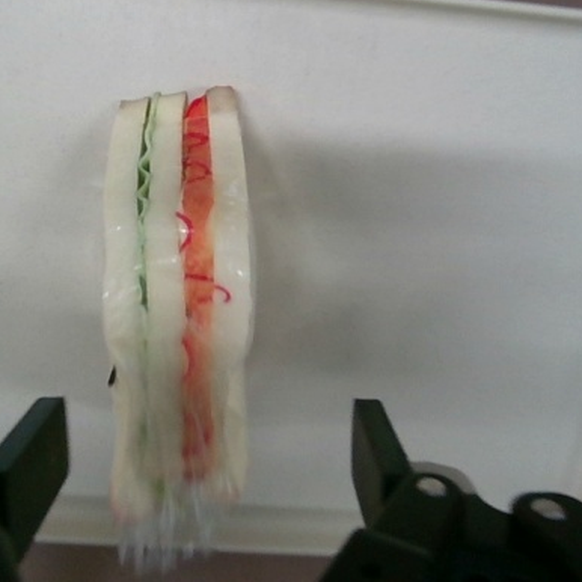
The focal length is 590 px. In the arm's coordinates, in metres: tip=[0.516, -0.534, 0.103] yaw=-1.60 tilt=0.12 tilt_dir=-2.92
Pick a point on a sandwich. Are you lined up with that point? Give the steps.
Sandwich: at (177, 309)
Spot straight below the gripper: (216, 372)
Offset right in the image ~ -0.012 m
Offset up in the image ~ 0.022 m
Image right, in the arm's axes = (cos(yaw), sin(yaw)) = (cos(-1.60), sin(-1.60)) = (-0.029, -1.000)
Image up, in the arm's axes = (-sin(yaw), cos(yaw)) = (1.000, -0.029)
Move = offset right * image right + offset up * image up = -0.012 * (-0.029, -1.000) + 0.022 * (1.000, -0.029) = (0.022, 0.011) m
New position = tip + move = (0.516, -0.534) + (0.022, 0.011) = (0.538, -0.523) m
Length of the move = sqrt(0.022**2 + 0.011**2) = 0.025 m
Lined up (within 0.02 m)? 0.025 >= 0.02, so no
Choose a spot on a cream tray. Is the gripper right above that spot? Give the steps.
Cream tray: at (495, 162)
Spot straight below the gripper: (216, 372)
Offset right in the image ~ 0.114 m
Offset up in the image ~ 0.053 m
Image right, in the arm's axes = (cos(yaw), sin(yaw)) = (cos(-1.60), sin(-1.60)) = (-0.029, -1.000)
Image up, in the arm's axes = (-sin(yaw), cos(yaw)) = (1.000, -0.029)
Move = offset right * image right + offset up * image up = 0.114 * (-0.029, -1.000) + 0.053 * (1.000, -0.029) = (0.050, -0.116) m
New position = tip + move = (0.516, -0.534) + (0.050, -0.116) = (0.566, -0.650) m
Length of the move = sqrt(0.050**2 + (-0.116)**2) = 0.126 m
Lined up (within 0.02 m)? 0.126 >= 0.02, so no
